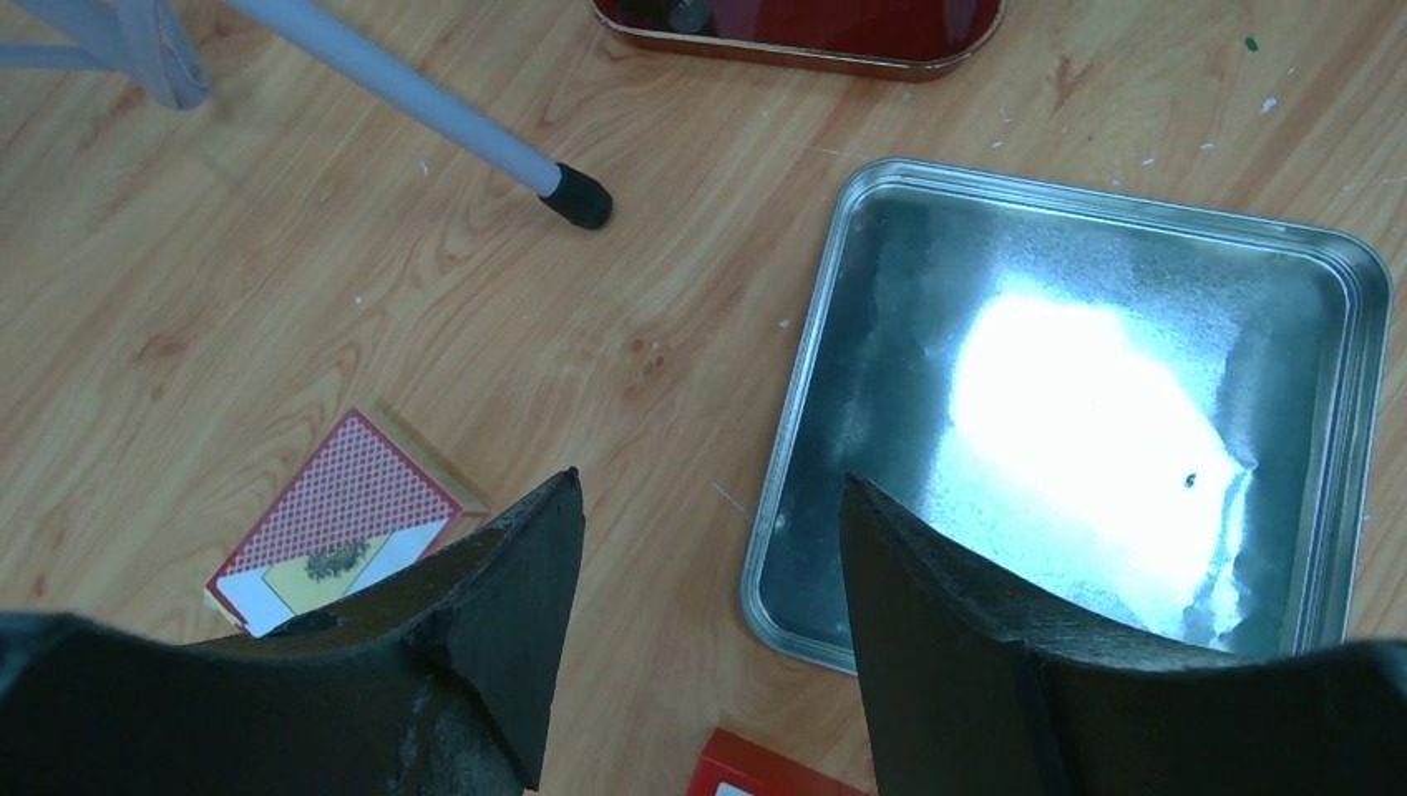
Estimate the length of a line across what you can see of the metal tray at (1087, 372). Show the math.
Real size ~ 19.0 cm
Edge pixels: (787, 400), (1362, 496)
Apparent size = sqrt((1362 - 787)**2 + (496 - 400)**2) = 583 px
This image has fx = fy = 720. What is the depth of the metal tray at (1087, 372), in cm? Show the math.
Depth = focal length * real size / apparent size = 720 * 19.0 / 583 = 23.5 cm
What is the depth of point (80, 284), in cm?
33.2
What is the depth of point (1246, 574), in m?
0.236
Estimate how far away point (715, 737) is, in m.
0.247
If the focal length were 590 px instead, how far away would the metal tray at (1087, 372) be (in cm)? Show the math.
Depth = focal length * real size / apparent size = 590 * 19.0 / 583 = 19.2 cm
